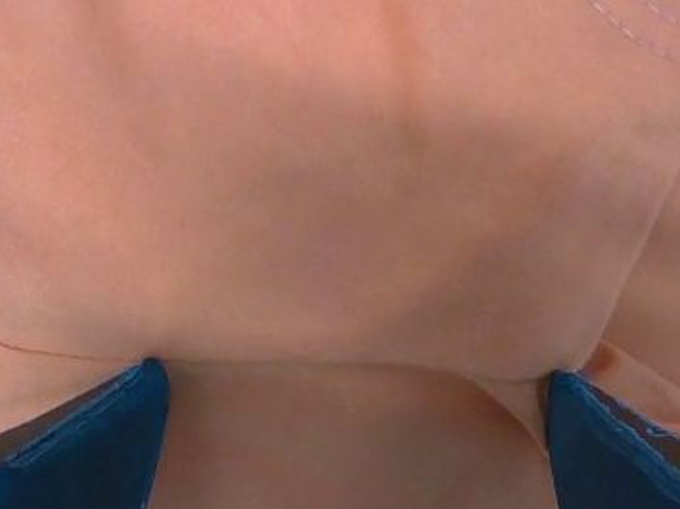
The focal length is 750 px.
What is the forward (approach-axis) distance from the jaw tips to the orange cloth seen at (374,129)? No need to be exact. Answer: 4 cm
